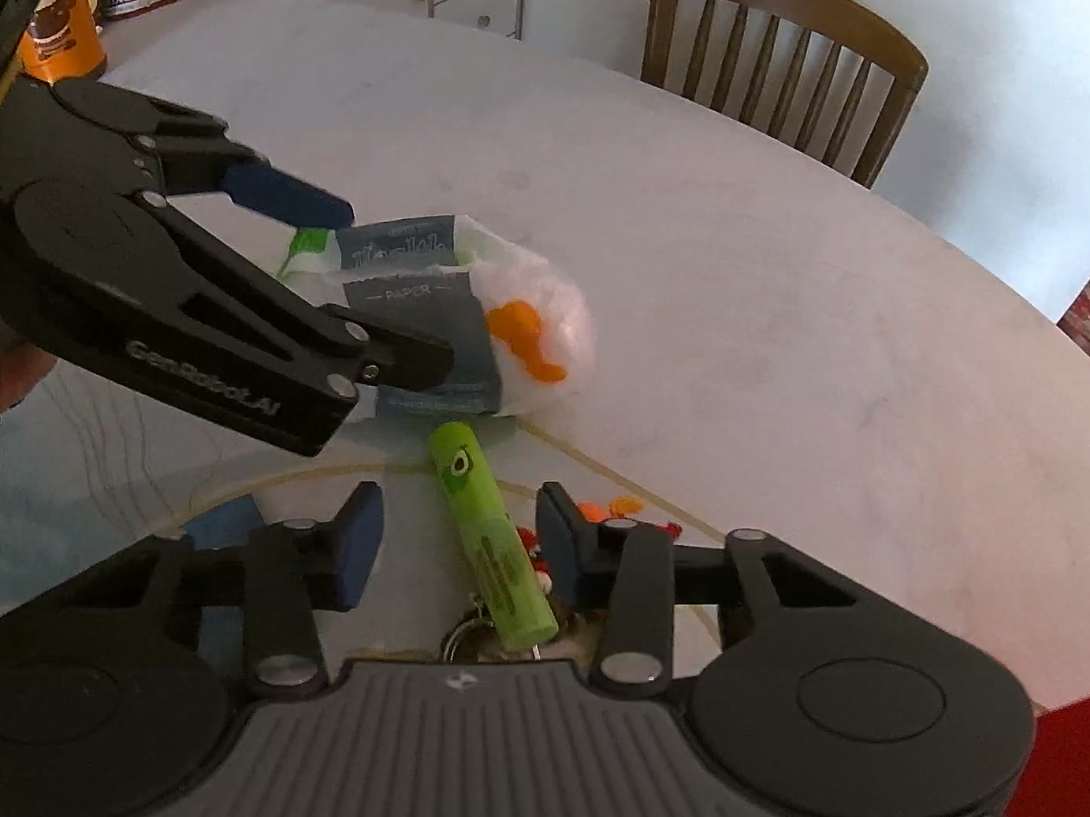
Toward the tissue bag near [466, 303], does the green tube need to move up or down in the image?
A: down
B: up

B

Is the green tube too wide for a parallel gripper with a 3.7 cm stroke?
A: No
B: Yes

A

